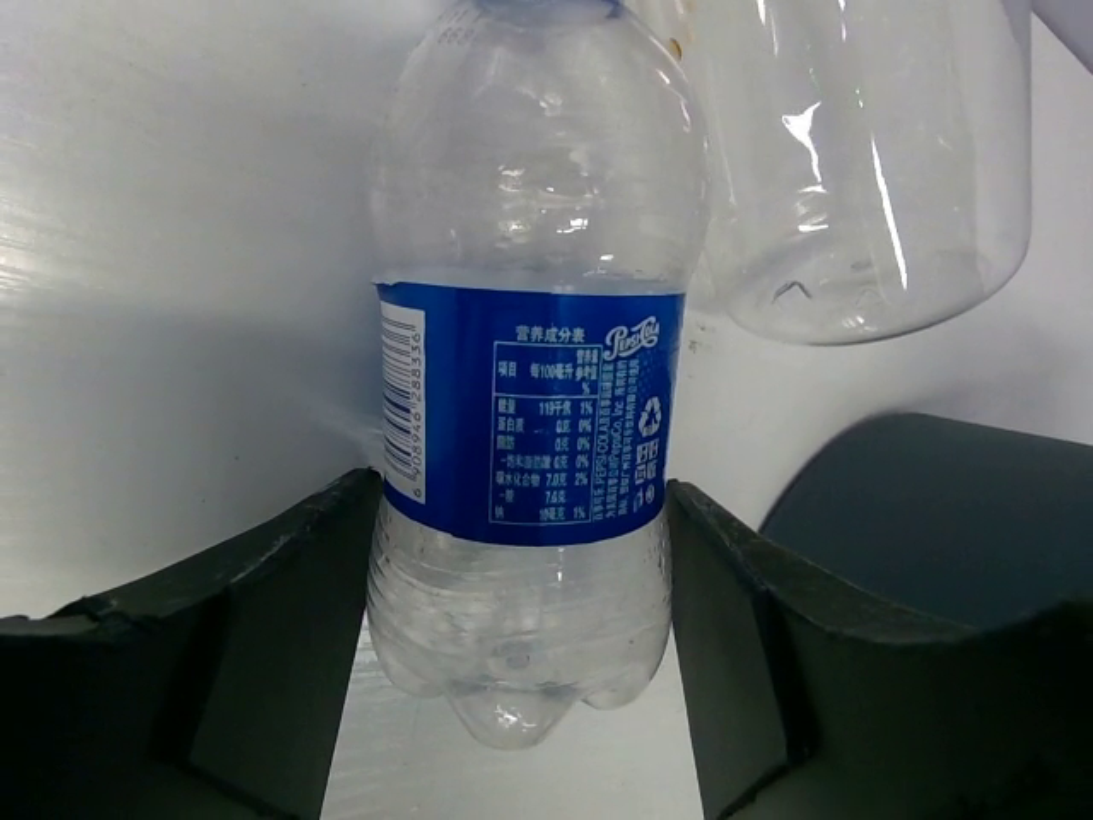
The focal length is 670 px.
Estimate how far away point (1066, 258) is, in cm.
29.6
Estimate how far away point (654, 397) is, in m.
0.116
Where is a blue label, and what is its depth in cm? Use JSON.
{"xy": [530, 400], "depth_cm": 10.7}
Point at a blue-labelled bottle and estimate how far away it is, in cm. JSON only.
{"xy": [540, 195], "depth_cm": 10.7}
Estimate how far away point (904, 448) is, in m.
0.222
